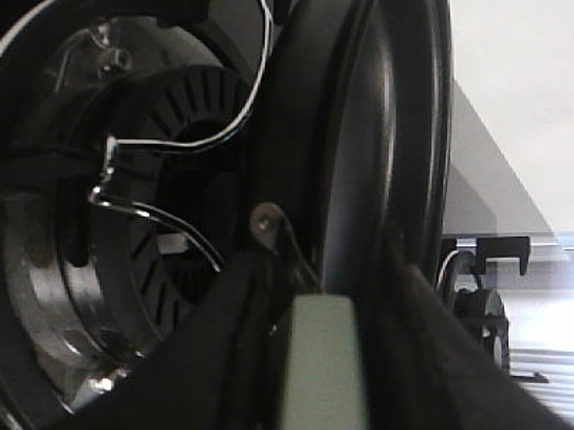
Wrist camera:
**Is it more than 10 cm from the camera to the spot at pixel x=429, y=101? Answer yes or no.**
Yes

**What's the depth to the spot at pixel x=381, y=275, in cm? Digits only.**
11.2

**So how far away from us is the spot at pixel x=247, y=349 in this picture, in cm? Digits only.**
9.3

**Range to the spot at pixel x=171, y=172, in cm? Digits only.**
24.1

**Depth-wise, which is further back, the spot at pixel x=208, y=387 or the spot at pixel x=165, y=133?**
spot at pixel x=165, y=133

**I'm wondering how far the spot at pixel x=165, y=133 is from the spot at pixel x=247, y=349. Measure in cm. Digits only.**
15.8

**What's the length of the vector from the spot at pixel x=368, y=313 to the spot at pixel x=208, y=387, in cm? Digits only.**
4.2

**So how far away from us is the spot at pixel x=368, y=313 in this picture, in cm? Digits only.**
11.3

